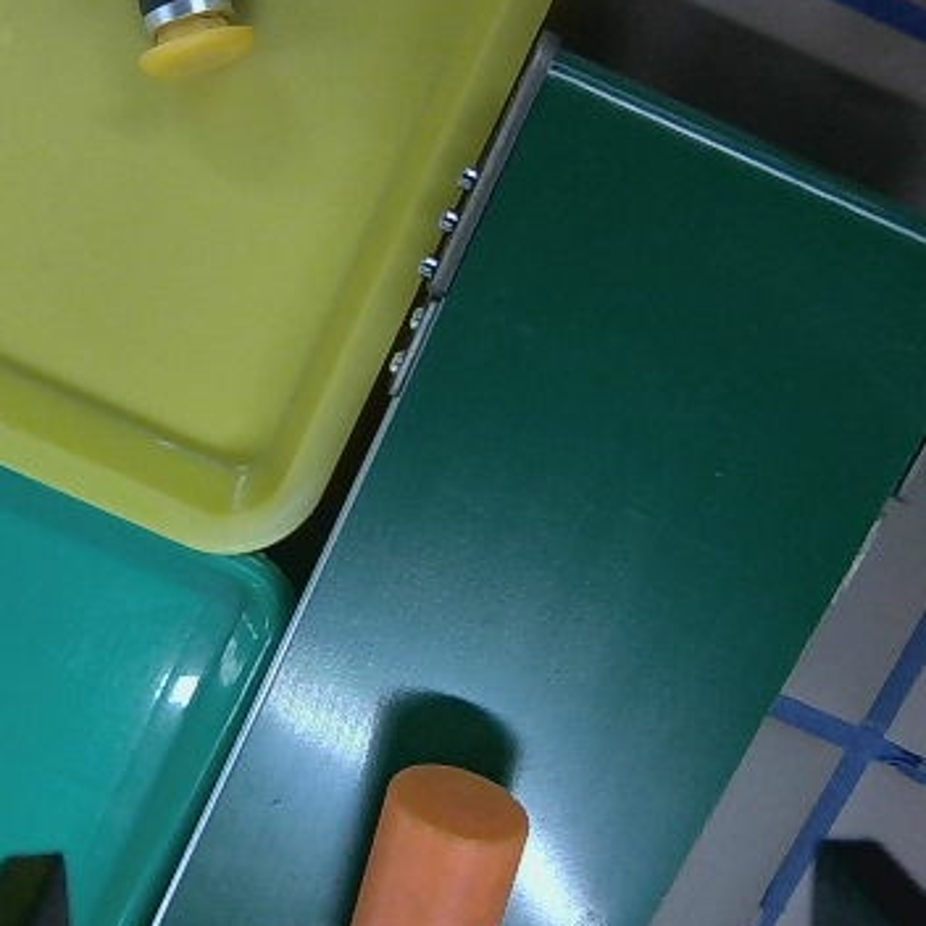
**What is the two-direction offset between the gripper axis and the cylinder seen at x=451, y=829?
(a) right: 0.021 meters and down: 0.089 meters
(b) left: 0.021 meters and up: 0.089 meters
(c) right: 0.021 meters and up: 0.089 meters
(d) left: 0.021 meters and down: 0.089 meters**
(a) right: 0.021 meters and down: 0.089 meters

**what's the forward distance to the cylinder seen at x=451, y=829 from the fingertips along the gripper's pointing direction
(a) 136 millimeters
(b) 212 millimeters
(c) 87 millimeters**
(b) 212 millimeters

